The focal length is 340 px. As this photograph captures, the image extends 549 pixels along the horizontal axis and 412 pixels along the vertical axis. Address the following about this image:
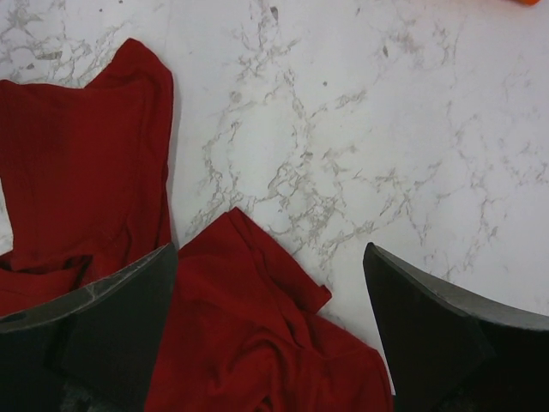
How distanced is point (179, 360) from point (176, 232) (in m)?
0.12

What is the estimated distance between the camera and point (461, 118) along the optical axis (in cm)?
36.5

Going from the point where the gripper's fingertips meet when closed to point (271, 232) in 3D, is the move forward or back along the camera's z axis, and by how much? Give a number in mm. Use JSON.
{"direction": "forward", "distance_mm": 185}

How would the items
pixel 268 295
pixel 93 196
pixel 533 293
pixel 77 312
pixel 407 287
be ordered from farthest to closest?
pixel 533 293
pixel 93 196
pixel 268 295
pixel 407 287
pixel 77 312

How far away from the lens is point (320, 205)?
1.119 ft

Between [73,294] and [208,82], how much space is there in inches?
11.80

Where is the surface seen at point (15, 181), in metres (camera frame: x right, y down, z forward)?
(-0.247, -0.024, 0.319)

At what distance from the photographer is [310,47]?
0.36 m

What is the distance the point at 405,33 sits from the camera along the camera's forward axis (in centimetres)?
37.3

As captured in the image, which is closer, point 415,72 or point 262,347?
point 262,347

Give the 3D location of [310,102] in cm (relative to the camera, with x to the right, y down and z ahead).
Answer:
(4.0, -11.0, 35.4)

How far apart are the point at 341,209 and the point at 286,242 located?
0.07 metres

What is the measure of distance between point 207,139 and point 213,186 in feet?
0.16

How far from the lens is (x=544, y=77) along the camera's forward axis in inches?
14.95

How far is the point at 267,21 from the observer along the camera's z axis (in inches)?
14.25

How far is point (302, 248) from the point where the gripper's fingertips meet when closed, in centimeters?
18.9

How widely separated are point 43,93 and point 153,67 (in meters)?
0.11

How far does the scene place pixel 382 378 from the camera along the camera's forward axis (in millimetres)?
315

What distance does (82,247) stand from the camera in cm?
28.3

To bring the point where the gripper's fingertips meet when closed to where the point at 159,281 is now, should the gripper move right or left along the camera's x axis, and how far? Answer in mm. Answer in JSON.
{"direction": "left", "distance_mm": 41}

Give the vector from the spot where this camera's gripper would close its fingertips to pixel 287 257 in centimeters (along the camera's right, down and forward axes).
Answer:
(1.6, 2.8, 17.5)

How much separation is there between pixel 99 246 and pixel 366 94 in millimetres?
302

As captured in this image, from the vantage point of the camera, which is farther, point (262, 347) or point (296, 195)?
point (296, 195)

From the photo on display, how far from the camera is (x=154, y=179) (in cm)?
31.6

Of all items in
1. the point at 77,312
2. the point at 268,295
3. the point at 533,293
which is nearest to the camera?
the point at 77,312

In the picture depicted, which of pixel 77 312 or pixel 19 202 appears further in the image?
pixel 19 202

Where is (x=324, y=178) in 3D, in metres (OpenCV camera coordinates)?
(0.053, -0.030, 0.345)
